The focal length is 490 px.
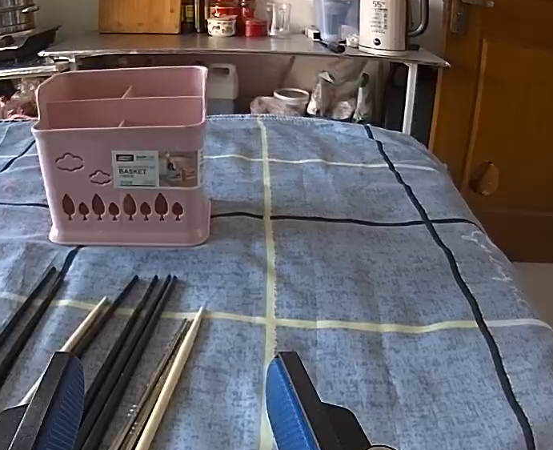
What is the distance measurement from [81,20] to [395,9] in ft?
3.799

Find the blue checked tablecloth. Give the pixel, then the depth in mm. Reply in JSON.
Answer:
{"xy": [375, 266], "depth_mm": 410}

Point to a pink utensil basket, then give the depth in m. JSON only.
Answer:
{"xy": [123, 162], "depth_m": 0.391}

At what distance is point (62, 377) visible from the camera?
0.319ft

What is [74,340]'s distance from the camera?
30.5cm

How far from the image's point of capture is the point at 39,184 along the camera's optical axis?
0.509m

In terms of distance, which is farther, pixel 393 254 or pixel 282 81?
pixel 282 81

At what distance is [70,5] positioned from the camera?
1637 millimetres

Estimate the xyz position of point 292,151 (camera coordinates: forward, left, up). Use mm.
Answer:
(639, -22, 95)

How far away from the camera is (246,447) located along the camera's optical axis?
0.815 feet

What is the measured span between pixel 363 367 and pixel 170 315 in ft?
0.466

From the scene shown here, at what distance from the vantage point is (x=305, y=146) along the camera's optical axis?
65.8 cm

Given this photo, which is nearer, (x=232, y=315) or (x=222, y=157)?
(x=232, y=315)

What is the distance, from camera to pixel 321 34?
1.564 metres

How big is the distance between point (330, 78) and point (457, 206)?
1.139 m

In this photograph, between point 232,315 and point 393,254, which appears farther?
point 393,254

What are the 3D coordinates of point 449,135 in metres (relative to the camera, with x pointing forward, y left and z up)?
(1.564, -0.587, 0.294)

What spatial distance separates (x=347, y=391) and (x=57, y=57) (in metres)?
1.361

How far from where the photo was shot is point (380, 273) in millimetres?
403
